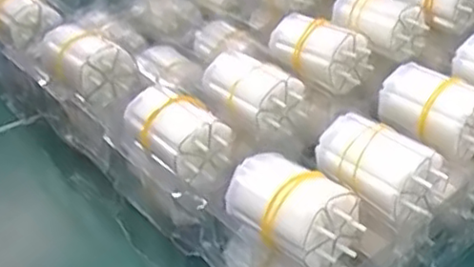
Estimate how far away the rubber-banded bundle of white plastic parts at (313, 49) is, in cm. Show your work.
Endpoints: (274, 28), (368, 75)
True size: about 6.6 cm
Size in pixels = sqrt((368 - 274)^2 + (75 - 28)^2) = 105 px
Focal length: about 670 px
Distance = focal length * true size / size in pixels = 670 * 6.6 / 105 = 42.1 cm
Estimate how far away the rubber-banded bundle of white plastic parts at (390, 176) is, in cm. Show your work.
Endpoints: (330, 125), (438, 205)
True size: about 6.6 cm
Size in pixels = sqrt((438 - 330)^2 + (205 - 125)^2) = 134 px
Distance = focal length * true size / size in pixels = 670 * 6.6 / 134 = 33.0 cm
